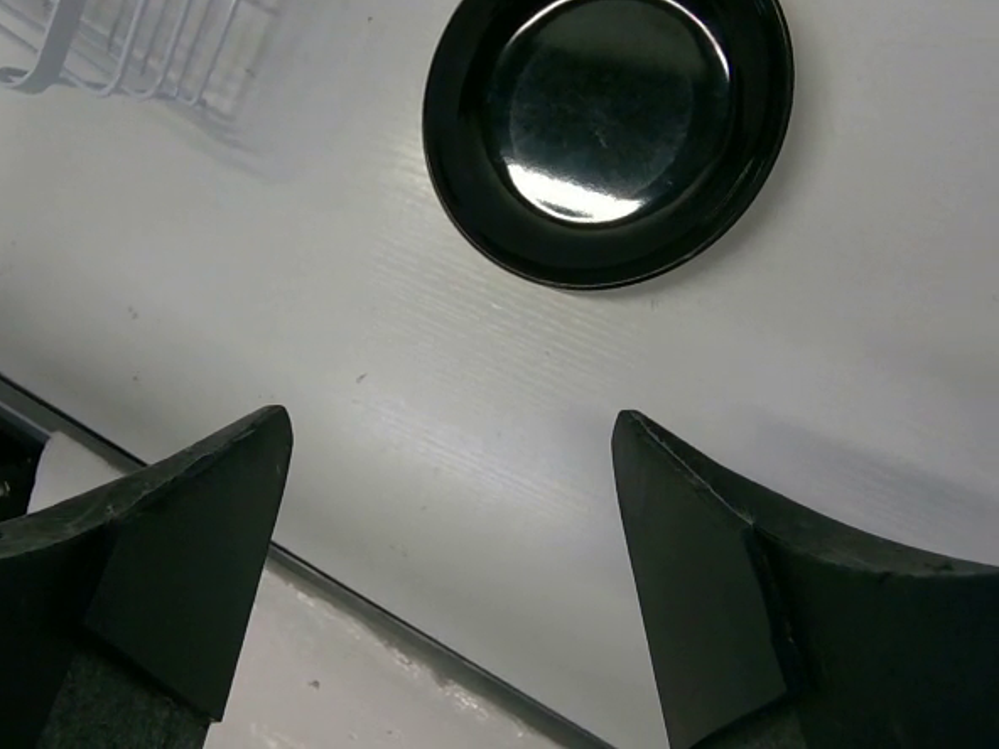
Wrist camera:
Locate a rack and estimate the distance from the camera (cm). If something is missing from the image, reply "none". column 105, row 7, 39.6 centimetres
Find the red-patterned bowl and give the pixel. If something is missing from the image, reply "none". none
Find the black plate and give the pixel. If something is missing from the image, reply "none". column 611, row 100
